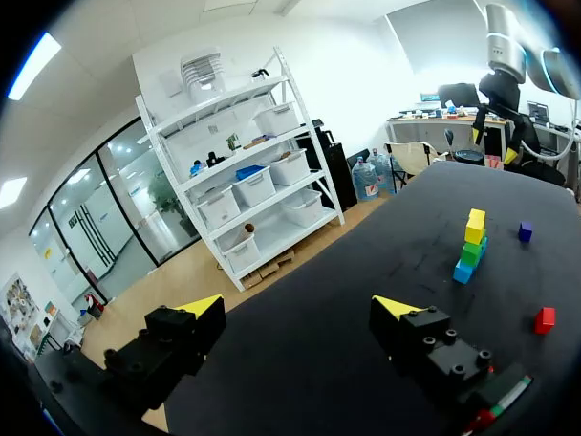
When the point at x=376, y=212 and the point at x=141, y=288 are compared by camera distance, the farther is the point at x=141, y=288.
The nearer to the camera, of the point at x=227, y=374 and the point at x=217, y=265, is the point at x=227, y=374.
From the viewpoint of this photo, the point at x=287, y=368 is 25 cm away.
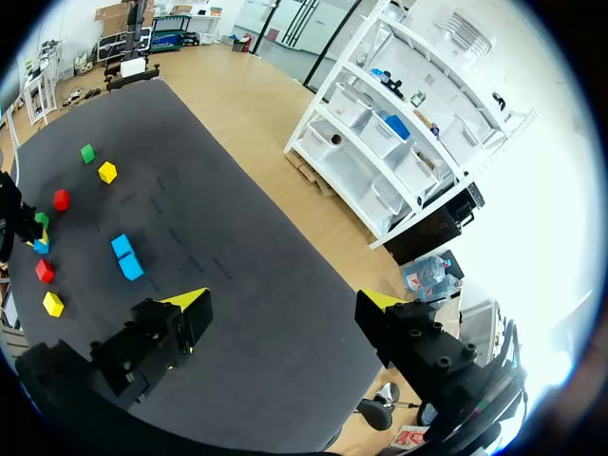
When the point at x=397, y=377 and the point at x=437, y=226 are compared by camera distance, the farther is the point at x=437, y=226.
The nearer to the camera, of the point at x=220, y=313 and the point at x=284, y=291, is the point at x=220, y=313.
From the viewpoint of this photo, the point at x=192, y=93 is 166 cm away.
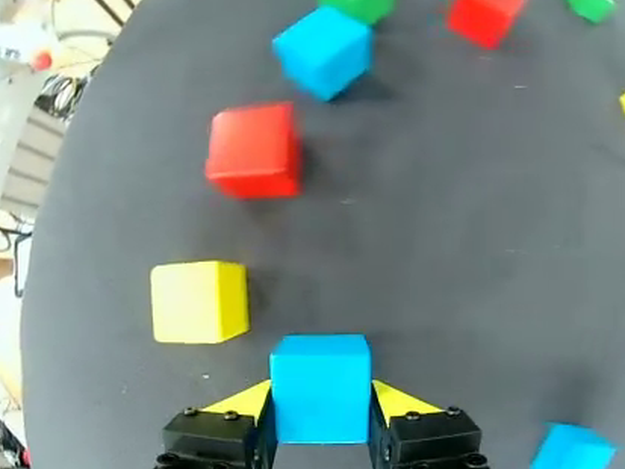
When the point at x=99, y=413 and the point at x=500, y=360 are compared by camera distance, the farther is the point at x=99, y=413.
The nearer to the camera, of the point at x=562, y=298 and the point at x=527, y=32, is the point at x=562, y=298.
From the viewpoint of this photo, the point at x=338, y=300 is 13 cm away.
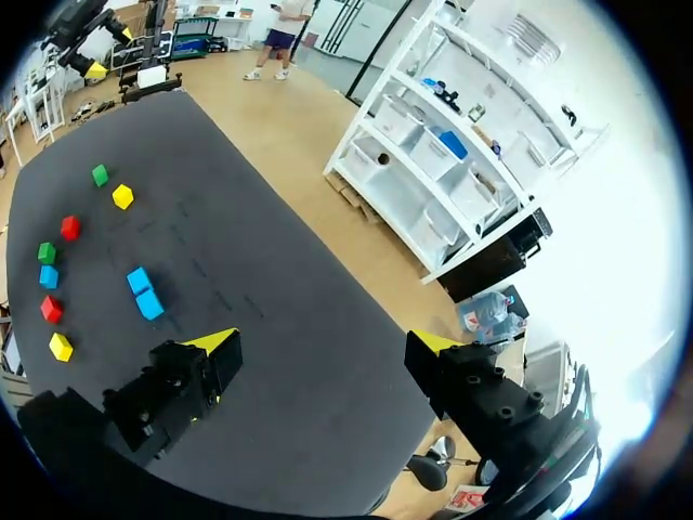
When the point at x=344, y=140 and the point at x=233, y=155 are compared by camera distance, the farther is the point at x=344, y=140.
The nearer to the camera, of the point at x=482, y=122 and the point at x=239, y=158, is the point at x=239, y=158.
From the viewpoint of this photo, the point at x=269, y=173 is 147 cm away.
